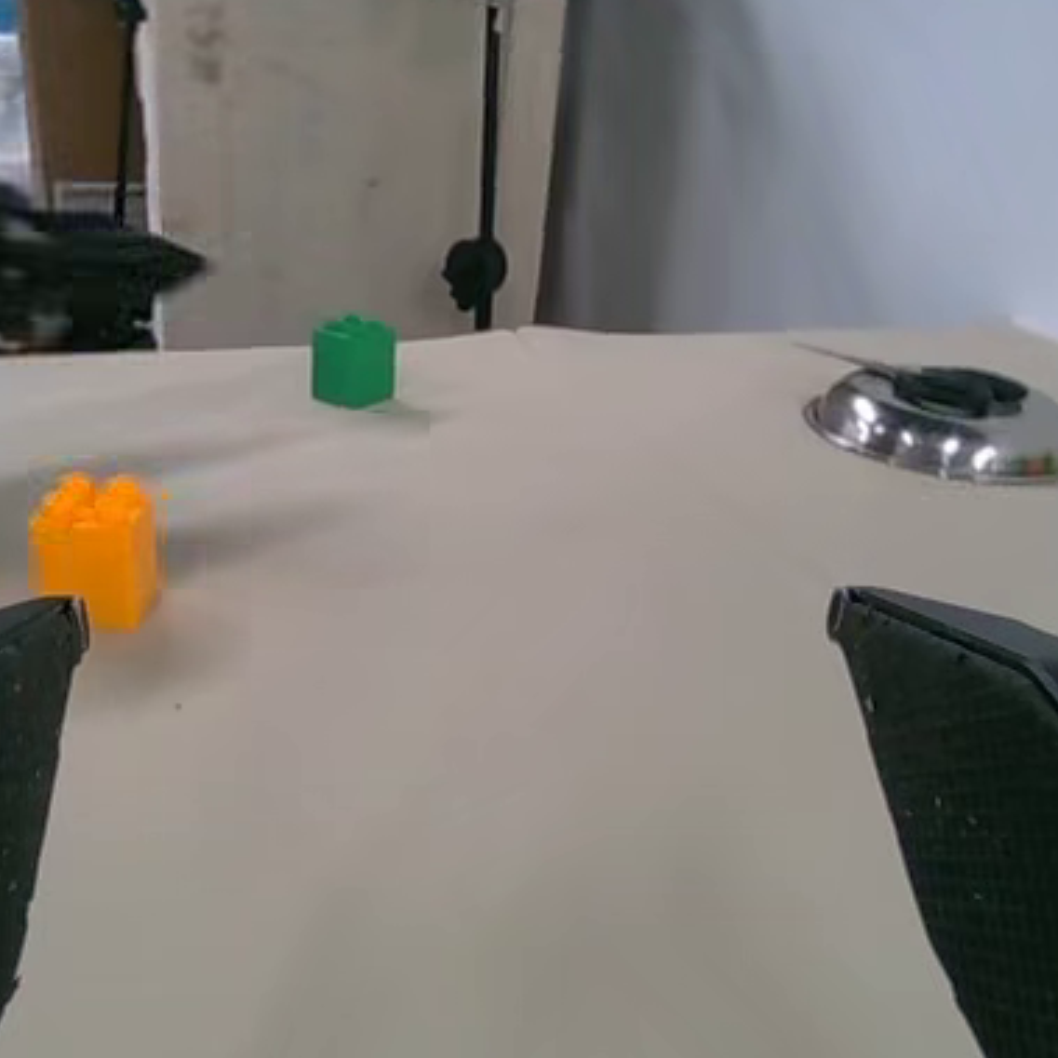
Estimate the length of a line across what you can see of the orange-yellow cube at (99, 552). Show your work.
Physical size ~ 4.1 cm
Edges: (32, 552), (160, 552)
Size in the image = 160 - 32 = 128 px
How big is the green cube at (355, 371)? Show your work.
Physical size ~ 5.0 cm
Edges: (355, 316), (355, 408)
Size in the image = 408 - 316 = 92 px
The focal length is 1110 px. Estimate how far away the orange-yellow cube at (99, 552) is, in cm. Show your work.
Depth = focal length * physical size / size in the image = 1110 * 4.1 / 128 = 35.6 cm
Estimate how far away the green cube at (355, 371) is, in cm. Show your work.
Depth = focal length * physical size / size in the image = 1110 * 5.0 / 92 = 60.3 cm
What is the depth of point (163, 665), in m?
0.360
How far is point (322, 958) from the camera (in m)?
0.250
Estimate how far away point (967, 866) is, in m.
0.082
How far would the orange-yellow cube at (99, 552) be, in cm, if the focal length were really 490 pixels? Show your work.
Depth = focal length * physical size / size in the image = 490 * 4.1 / 128 = 15.7 cm
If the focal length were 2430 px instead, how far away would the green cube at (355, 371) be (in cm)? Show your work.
Depth = focal length * physical size / size in the image = 2430 * 5.0 / 92 = 132.1 cm
